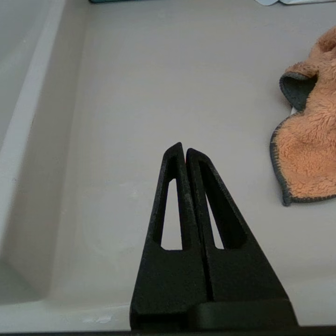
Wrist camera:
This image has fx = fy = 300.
**Question:** What's the camera's distance to the counter at (164,84)? Answer in a sentence.
**Answer:** The depth is 29.3 cm.

**Question:** Report the point-to-point distance between the surface at (81,46) and the counter at (164,84). Answer in a sentence.
**Answer:** It's about 12.0 cm.

**Question:** Which one is more in the foreground, the surface at (55,52) or the surface at (6,213)? Tell me briefly.
**Answer:** the surface at (6,213)

